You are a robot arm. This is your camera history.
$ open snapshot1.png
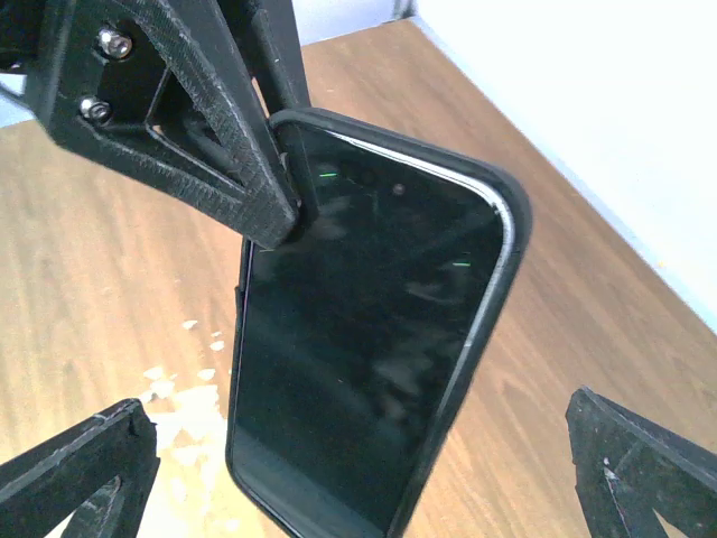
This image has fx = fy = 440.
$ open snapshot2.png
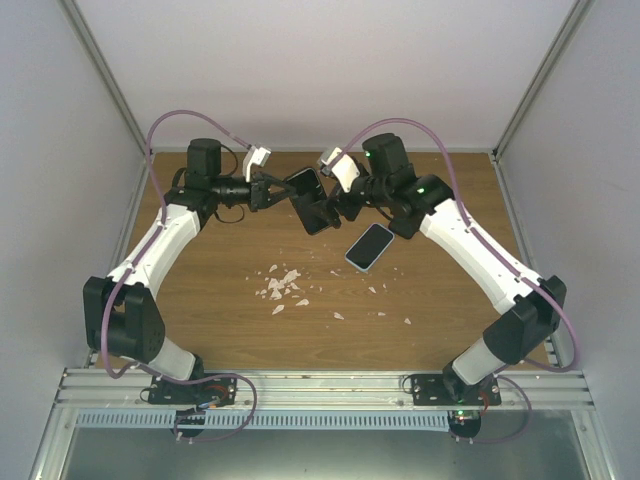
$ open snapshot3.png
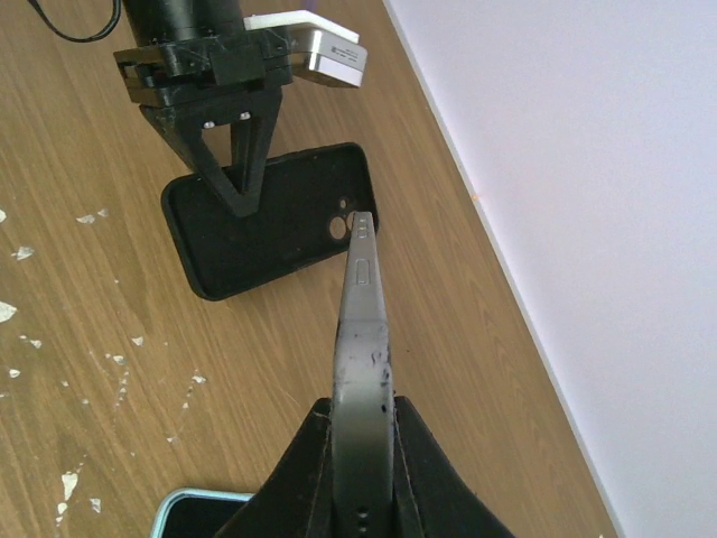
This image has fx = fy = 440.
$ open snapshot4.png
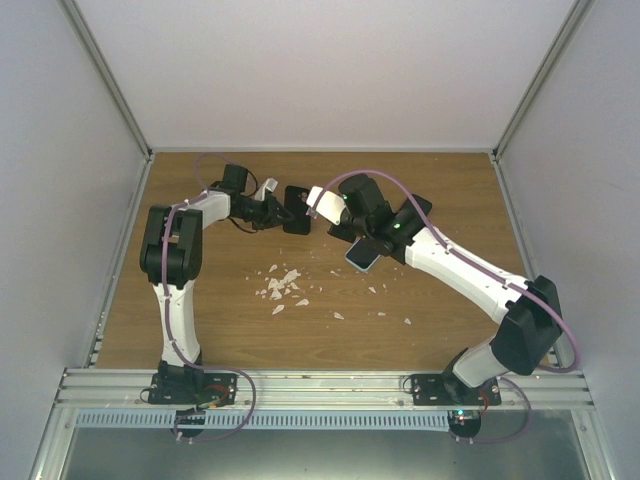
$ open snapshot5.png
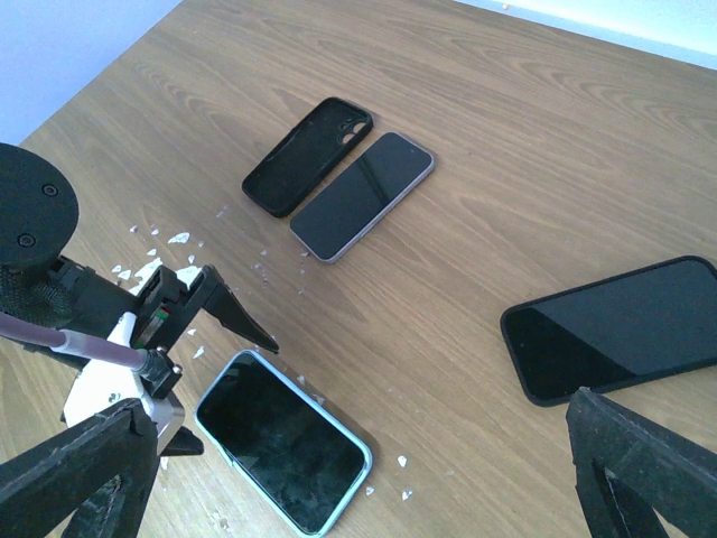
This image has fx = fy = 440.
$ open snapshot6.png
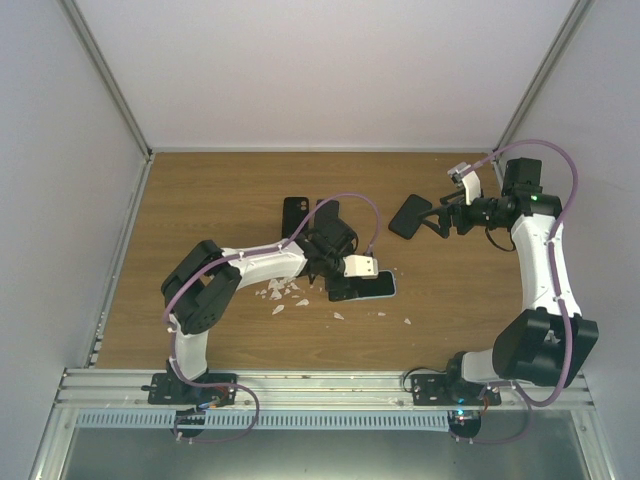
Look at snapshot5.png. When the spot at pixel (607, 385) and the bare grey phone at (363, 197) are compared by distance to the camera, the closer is the spot at pixel (607, 385).
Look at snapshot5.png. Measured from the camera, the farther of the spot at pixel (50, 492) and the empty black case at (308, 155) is the empty black case at (308, 155).
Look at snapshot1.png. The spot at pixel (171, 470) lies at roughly 13.8 inches from the camera.
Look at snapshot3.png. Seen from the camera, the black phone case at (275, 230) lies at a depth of 11.9 inches.
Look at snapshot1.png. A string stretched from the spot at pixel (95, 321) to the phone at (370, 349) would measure 15.1 inches.
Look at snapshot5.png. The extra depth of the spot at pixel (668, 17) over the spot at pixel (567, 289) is 2.7 inches.
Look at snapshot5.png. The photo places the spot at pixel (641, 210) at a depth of 13.7 inches.
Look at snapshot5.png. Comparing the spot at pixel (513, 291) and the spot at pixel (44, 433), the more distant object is the spot at pixel (44, 433).
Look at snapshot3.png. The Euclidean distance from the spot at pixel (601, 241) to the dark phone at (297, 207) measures 12.6 inches.
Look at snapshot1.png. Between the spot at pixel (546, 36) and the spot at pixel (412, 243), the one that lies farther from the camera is the spot at pixel (546, 36).
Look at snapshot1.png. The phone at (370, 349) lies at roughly 4.8 inches from the camera.
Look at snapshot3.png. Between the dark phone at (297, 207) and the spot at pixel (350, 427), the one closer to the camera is the spot at pixel (350, 427).
